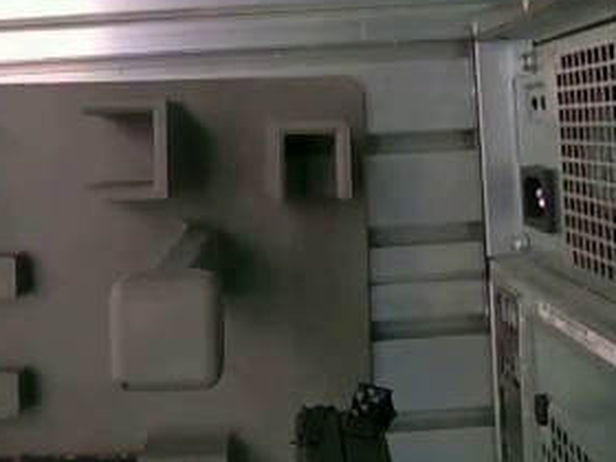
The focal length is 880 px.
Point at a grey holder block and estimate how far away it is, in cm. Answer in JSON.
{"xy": [168, 306], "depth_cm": 22.7}
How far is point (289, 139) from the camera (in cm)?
34.3
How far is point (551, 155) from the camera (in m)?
0.32
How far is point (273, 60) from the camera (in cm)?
37.5
